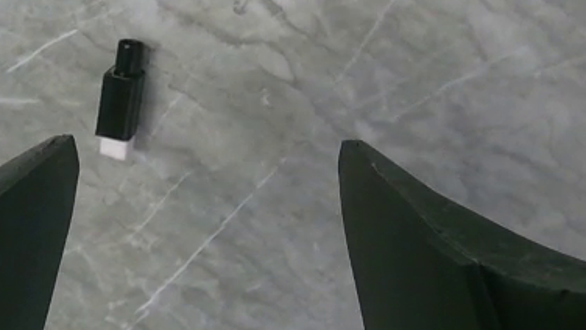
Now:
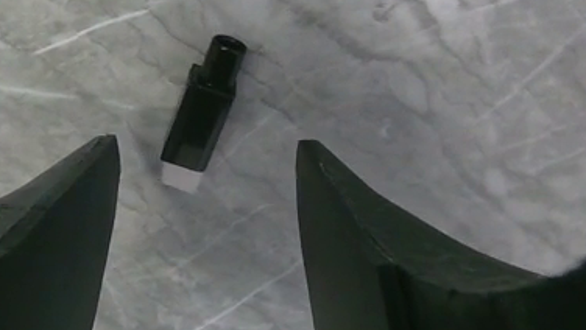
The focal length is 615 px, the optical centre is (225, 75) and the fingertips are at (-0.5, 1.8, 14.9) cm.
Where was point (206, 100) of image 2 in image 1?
[119, 85]
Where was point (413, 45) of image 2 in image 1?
[269, 29]
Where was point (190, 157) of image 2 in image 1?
[116, 130]
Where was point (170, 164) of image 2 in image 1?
[103, 137]
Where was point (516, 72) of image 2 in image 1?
[354, 39]
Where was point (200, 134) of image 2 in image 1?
[120, 112]
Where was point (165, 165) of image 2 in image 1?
[101, 140]
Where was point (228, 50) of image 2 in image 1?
[129, 48]
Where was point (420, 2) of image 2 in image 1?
out of view
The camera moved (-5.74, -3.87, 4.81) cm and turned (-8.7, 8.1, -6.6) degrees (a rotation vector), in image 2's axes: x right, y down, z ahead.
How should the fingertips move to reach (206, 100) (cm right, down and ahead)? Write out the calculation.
In image 1: (119, 85)
Lens distortion: small
Without the rotation = (119, 85) rotated by (8.7, -8.1, 6.6) degrees = (30, -28)
Disparity in x = 30 - 206 = -176 px
Pixels from centre = 30 - 225 = -195 px
Depth = (focal length * move right - pixels from centre * move ahead) / disparity = (615 * (-5.74) - (-195) * 4.81) / (-176) = (-3530.1 - (-937.95)) / (-176) = -2592.15 / (-176) = 14.7 cm
Right of the camera = (x - centre x) * depth / focal length = (206 - 225) * 14.7 / 615 = -0.5 cm
Down from the camera = (y - centre y) * depth / focal length = (100 - 75) * 14.7 / 615 = 0.6 cm
Offset = (right, down, depth) - fingertips = (-0.5, 0.6, 14.7) - (-0.5, 1.8, 14.9) = (0.0, -1.2, -0.2) cm
Between the fingers? maybe
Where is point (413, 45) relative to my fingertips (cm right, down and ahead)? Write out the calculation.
In image 1: (269, 29)
Lens distortion: small
Without the rotation = (269, 29) rotated by (8.7, -8.1, 6.6) degrees = (193, -66)
Disparity in x = 193 - 413 = -220 px
Pixels from centre = 193 - 225 = -32 px
Depth = (focal length * move right - pixels from centre * move ahead) / disparity = (615 * (-5.74) - (-32) * 4.81) / (-220) = (-3530.1 - (-153.92)) / (-220) = -3376.18 / (-220) = 15.3 cm
Right of the camera = (x - centre x) * depth / focal length = (413 - 225) * 15.3 / 615 = 4.7 cm
Down from the camera = (y - centre y) * depth / focal length = (45 - 75) * 15.3 / 615 = -0.7 cm
Offset = (right, down, depth) - fingertips = (4.7, -0.7, 15.3) - (-0.5, 1.8, 14.9) = (5.2, -2.5, 0.4) cm
Between the fingers? no
